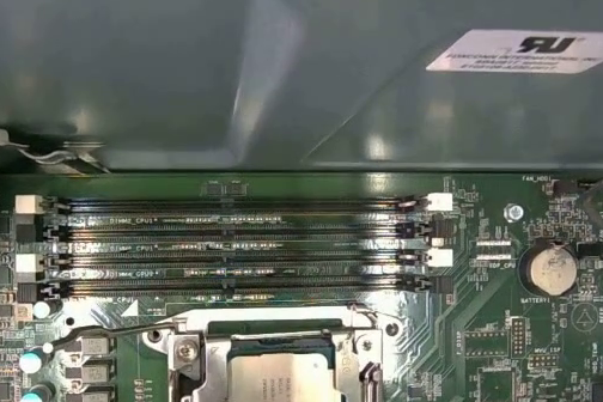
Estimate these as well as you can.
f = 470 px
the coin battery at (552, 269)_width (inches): 0.9
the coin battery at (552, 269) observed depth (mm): 192
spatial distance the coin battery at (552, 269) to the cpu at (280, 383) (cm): 12.1
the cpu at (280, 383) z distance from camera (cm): 18.2
